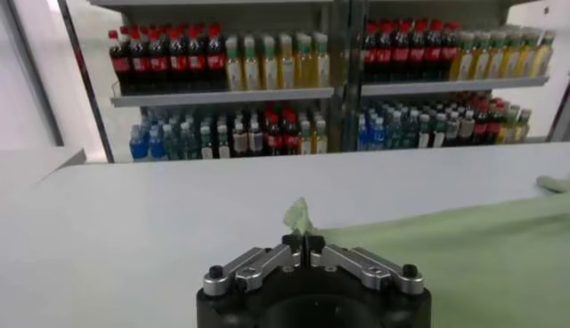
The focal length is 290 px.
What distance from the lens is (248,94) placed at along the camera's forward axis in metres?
1.168

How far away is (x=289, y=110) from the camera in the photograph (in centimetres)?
130.5

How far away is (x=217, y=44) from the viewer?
112.2 centimetres

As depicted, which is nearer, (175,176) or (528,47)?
(175,176)

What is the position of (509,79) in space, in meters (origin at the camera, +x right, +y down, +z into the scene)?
(0.977, -0.385, 1.264)

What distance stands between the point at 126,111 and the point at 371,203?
1.631 meters

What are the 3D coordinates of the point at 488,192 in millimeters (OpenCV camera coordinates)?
(254, 29, 363)

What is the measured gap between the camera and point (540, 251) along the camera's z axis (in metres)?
0.268

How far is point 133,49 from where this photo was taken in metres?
1.087

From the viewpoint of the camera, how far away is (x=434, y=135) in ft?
4.436

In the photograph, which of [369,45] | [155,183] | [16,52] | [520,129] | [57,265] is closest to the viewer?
[57,265]

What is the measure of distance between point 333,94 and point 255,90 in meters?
0.323

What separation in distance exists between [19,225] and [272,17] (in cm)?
131.4

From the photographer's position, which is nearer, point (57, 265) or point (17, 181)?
point (57, 265)

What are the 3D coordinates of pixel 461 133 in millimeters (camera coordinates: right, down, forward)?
(820, -164, 1354)

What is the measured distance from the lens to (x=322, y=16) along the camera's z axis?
137.2 centimetres

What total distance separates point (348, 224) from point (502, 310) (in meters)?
0.143

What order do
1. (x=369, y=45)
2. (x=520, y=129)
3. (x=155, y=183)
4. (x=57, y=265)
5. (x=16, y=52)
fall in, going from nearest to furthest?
(x=57, y=265) → (x=155, y=183) → (x=369, y=45) → (x=520, y=129) → (x=16, y=52)

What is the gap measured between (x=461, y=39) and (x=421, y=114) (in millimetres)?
336

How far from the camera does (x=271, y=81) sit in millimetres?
1189

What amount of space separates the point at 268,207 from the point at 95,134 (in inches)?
78.25

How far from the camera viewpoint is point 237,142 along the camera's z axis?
49.83 inches

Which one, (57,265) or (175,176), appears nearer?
(57,265)
